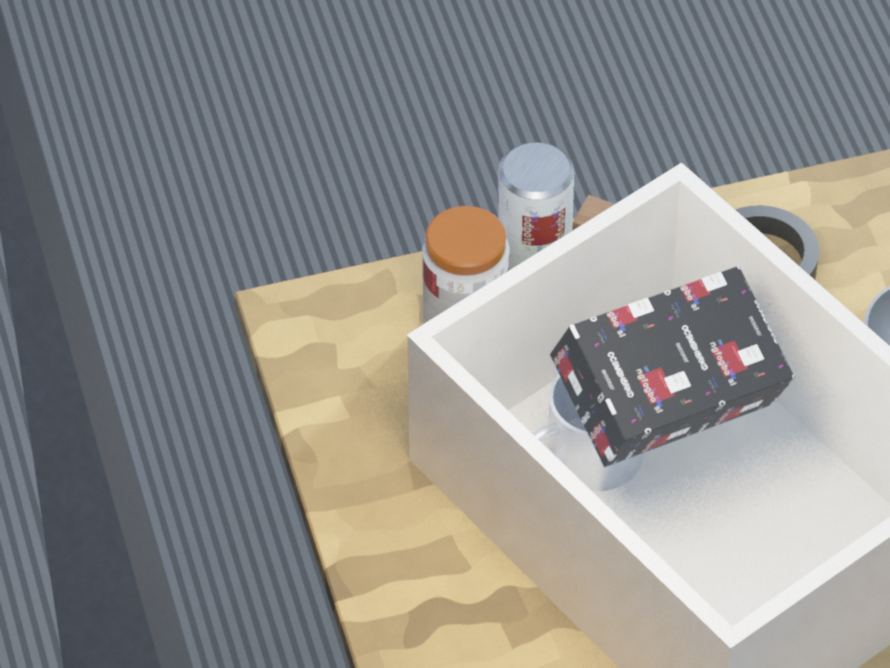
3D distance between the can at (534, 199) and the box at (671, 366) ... 26 centimetres
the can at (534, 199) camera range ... 326 centimetres
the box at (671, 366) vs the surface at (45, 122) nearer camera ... The box at (671, 366)
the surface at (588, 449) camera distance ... 316 centimetres
